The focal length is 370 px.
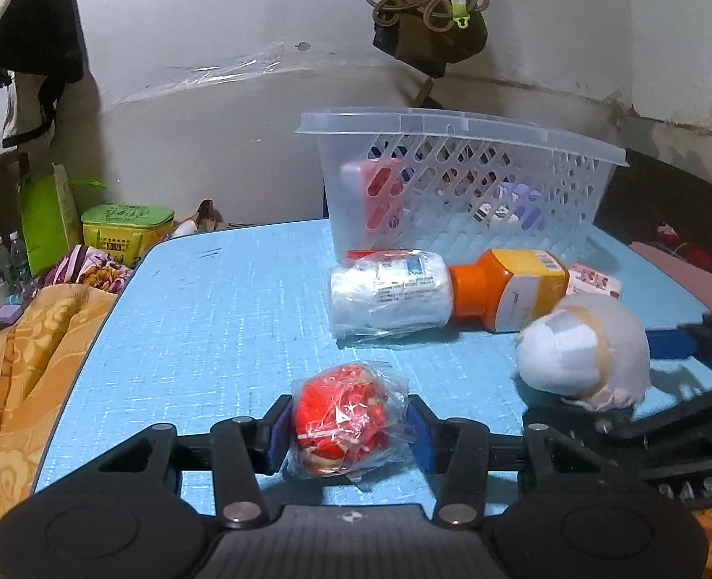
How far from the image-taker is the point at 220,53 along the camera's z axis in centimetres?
80.0

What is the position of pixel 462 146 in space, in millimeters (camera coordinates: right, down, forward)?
(74, -100, 233)

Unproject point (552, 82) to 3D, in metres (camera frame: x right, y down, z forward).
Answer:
(0.641, -0.697, 0.935)

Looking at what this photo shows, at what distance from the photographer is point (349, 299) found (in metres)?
0.201

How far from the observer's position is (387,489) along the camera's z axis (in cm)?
13.4

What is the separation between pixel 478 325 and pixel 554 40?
3.966 feet

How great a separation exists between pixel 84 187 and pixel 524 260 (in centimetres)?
119.3

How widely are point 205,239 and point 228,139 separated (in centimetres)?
68.6

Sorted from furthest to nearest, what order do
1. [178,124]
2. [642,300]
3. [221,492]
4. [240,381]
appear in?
[178,124], [642,300], [240,381], [221,492]

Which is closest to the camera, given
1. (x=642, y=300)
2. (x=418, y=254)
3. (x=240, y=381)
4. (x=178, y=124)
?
(x=240, y=381)

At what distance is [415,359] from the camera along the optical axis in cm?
20.6

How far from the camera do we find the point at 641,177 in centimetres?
95.0

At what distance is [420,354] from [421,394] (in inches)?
1.30

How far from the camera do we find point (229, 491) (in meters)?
0.064

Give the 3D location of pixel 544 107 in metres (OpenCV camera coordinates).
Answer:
(0.616, -0.610, 0.977)

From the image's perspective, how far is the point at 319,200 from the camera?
3.435ft

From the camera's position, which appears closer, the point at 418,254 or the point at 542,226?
the point at 418,254

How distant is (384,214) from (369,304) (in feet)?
0.311

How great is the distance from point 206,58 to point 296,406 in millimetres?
1034

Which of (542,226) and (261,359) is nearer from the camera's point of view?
(261,359)

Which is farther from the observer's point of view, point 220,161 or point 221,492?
point 220,161

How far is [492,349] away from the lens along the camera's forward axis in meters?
0.213

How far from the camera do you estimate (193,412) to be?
0.554 ft
